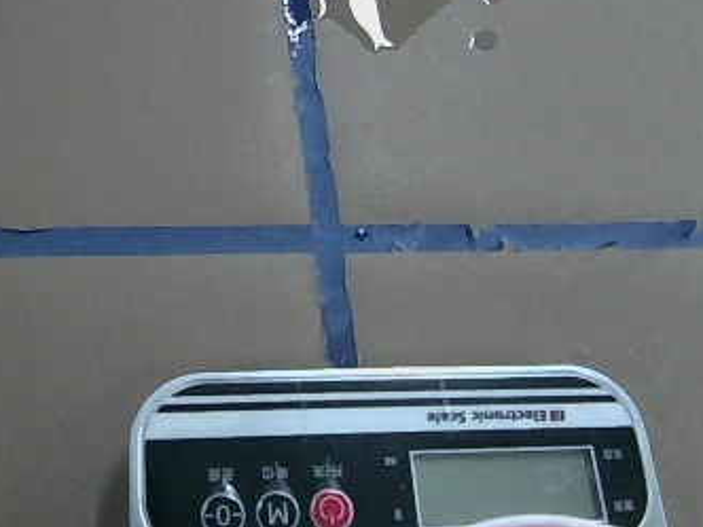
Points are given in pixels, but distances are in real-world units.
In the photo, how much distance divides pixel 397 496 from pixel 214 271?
89mm

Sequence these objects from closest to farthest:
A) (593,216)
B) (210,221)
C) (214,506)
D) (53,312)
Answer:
(214,506), (53,312), (210,221), (593,216)

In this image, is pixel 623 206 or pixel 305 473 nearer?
pixel 305 473

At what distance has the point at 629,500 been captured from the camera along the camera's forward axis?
0.288 meters

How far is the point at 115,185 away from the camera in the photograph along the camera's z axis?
310 millimetres

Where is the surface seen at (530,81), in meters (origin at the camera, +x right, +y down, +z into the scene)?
(0.065, -0.066, 0.365)

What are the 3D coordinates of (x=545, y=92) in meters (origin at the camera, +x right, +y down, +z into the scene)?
(0.070, -0.062, 0.364)

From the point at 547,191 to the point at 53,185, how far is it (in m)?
0.167

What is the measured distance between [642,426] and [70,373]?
168mm

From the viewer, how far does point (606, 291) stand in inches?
13.30

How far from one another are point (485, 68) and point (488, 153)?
0.035 meters

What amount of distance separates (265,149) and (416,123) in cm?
5.5

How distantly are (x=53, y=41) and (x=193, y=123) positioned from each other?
5.6cm

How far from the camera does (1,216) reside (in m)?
0.297

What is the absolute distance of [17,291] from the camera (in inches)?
11.41

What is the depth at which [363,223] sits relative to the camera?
0.326 metres

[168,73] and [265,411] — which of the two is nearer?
[265,411]

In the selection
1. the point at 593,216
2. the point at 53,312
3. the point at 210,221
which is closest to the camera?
the point at 53,312

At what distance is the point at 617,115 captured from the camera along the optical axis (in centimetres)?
36.8

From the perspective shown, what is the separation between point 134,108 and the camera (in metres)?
0.322

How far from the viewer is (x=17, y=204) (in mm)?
300

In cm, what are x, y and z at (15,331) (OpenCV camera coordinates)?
(-9.9, 2.0, 28.5)

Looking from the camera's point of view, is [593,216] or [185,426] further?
[593,216]
